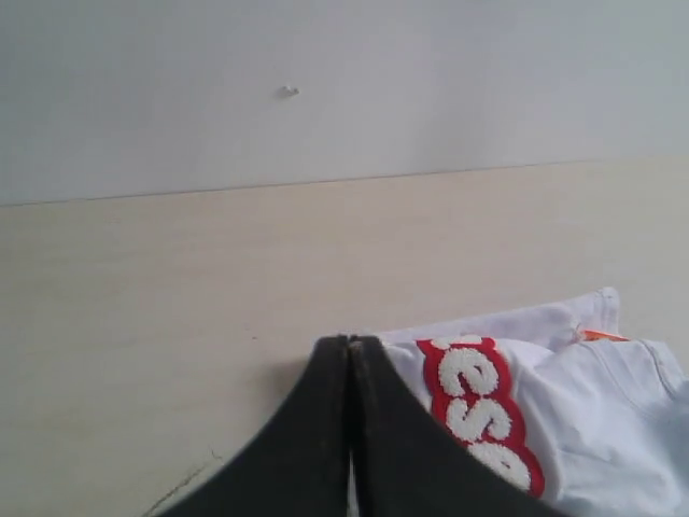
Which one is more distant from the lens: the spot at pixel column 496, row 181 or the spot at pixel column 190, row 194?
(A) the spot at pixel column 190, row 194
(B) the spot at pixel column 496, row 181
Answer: B
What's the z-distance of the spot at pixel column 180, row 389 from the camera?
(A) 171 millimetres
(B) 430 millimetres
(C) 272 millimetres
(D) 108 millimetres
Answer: B
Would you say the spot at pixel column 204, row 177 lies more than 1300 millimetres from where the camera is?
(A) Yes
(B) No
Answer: B
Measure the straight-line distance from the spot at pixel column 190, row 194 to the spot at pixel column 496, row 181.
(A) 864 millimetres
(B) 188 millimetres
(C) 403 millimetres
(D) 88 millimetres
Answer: C
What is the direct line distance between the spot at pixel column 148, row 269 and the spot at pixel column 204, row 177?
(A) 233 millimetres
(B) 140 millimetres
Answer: B
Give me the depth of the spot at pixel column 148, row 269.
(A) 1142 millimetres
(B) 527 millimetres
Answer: B
